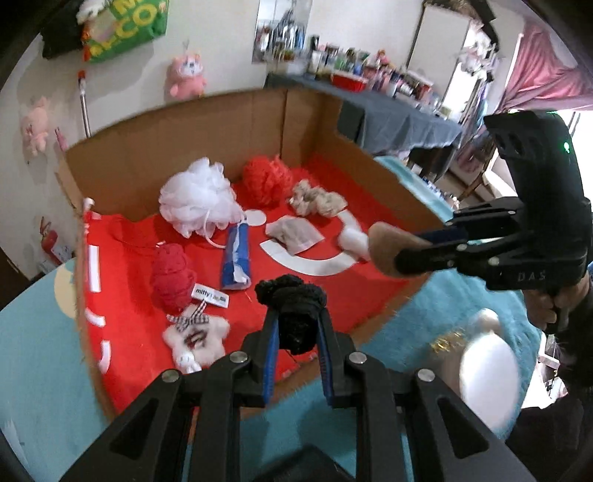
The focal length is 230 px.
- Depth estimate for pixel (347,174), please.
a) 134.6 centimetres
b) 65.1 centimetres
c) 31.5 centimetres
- c)
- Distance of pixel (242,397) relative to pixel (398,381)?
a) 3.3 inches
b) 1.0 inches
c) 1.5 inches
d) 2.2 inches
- d)
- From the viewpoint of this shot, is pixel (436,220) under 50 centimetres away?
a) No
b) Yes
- b)
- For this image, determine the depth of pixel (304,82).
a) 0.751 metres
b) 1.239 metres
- a)
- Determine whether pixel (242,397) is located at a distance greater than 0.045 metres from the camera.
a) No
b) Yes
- b)
